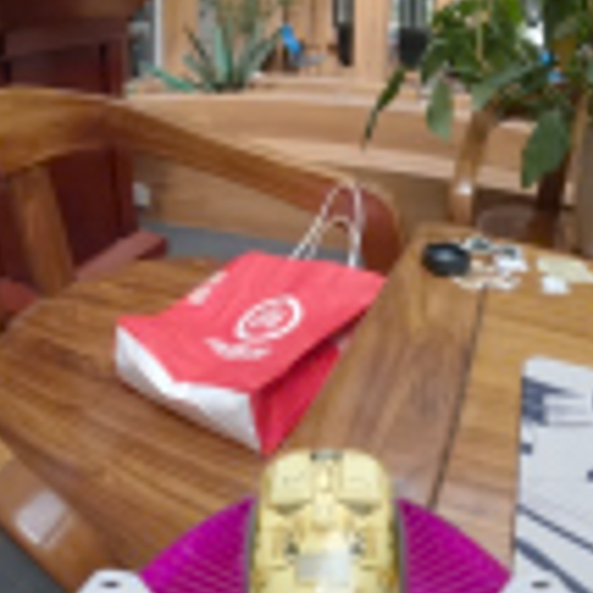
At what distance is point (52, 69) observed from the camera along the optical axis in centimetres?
109.7

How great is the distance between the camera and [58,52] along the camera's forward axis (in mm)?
1089

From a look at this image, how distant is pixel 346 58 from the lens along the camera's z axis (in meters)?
5.60

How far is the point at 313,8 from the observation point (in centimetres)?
633.0

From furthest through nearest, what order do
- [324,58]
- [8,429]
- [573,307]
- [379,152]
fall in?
[324,58], [379,152], [8,429], [573,307]

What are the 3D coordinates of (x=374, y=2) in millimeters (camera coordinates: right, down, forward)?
(684, -2776, 3910)

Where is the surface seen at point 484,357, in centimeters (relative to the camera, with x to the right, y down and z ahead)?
(13.3, 4.2, 32.3)

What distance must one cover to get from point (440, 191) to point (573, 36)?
791 millimetres

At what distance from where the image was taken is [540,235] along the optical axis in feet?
3.25

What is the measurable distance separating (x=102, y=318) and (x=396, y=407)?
0.55 meters

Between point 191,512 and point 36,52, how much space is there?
1.21 m

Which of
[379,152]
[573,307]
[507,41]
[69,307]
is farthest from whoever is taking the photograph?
[379,152]

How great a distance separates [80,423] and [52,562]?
0.987 ft

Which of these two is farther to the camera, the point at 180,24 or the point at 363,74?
the point at 180,24

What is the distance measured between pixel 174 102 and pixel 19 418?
2.02 metres

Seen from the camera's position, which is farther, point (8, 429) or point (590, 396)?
point (8, 429)

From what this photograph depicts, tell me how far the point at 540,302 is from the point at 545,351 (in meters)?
0.08

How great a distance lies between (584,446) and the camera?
0.24 meters

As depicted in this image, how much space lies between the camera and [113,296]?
75.2 cm

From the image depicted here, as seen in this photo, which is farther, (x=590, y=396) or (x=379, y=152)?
(x=379, y=152)

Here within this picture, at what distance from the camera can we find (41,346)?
638 millimetres

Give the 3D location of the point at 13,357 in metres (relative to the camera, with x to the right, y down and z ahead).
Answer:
(-0.412, 0.082, 0.614)

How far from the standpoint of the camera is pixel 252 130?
6.814 ft
